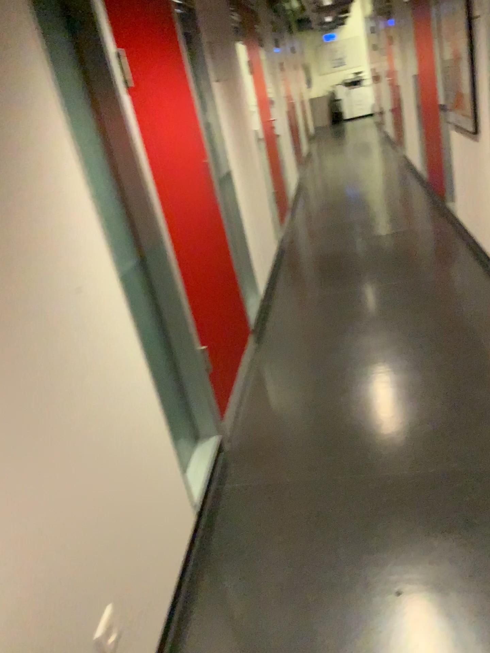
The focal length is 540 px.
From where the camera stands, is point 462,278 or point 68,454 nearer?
point 68,454

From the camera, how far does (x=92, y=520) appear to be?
128 centimetres

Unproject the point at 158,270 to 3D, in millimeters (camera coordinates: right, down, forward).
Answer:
(-326, -187, 2074)

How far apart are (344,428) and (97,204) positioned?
4.52 feet

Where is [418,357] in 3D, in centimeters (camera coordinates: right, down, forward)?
(89, 19, 277)

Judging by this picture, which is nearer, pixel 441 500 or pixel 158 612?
pixel 158 612

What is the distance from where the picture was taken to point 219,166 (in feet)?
10.6

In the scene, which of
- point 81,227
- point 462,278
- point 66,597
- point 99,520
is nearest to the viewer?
point 66,597

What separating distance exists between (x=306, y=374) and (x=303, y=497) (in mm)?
906

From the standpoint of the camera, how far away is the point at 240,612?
1.65 meters

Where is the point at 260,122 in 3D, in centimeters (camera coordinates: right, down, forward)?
(15, -181, 498)

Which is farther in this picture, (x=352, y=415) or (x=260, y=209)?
(x=260, y=209)

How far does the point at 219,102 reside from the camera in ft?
11.4

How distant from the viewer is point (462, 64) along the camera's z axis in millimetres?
3279

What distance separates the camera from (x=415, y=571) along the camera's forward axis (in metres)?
1.64

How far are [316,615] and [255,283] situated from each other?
2.58 meters

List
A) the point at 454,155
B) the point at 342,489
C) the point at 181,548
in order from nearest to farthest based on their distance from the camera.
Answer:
the point at 181,548 < the point at 342,489 < the point at 454,155

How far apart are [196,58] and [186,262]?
148 centimetres

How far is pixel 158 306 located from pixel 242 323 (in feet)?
3.88

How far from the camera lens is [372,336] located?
3.07 meters

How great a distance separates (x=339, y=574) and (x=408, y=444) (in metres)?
0.68

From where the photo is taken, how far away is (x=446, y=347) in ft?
9.19

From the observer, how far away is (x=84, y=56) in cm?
177
